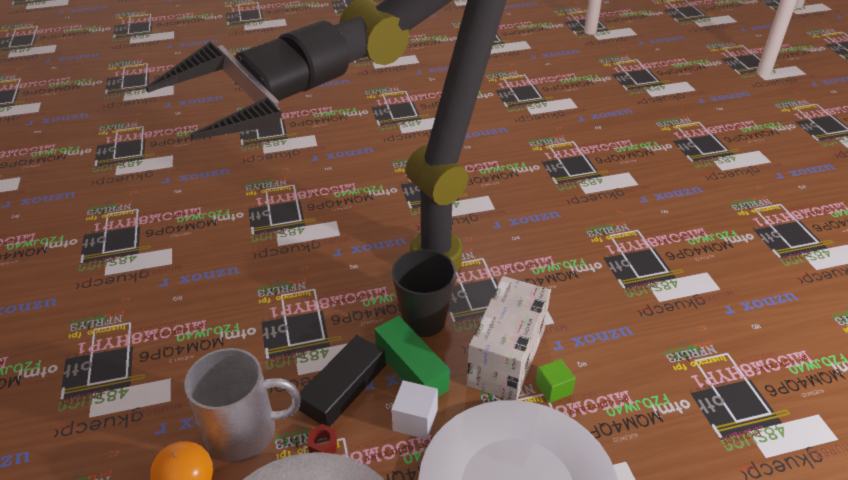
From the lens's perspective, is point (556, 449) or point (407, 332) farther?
point (407, 332)

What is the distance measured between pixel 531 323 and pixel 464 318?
0.450ft

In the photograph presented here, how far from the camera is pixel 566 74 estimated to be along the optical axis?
58.83 inches

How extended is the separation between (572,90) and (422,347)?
0.760m

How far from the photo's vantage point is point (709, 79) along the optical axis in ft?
4.841

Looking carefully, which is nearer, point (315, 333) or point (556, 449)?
point (556, 449)

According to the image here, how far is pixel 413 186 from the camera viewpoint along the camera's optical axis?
1.214 meters

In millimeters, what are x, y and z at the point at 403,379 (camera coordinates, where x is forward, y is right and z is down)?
(911, -26, 177)

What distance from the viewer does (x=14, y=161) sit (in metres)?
1.275

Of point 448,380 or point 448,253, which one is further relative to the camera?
point 448,253

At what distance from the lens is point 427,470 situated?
2.639 ft

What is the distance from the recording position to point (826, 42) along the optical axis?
5.229 feet

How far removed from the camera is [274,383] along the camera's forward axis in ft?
2.628

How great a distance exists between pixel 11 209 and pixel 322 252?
53.0 centimetres

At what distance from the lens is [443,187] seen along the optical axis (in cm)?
94.0

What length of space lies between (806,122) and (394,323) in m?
0.929

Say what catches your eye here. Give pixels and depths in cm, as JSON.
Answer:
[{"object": "block", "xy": [411, 356], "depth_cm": 88.9}]

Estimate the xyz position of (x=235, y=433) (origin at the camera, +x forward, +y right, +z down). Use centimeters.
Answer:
(79.2, -20.7, 21.3)
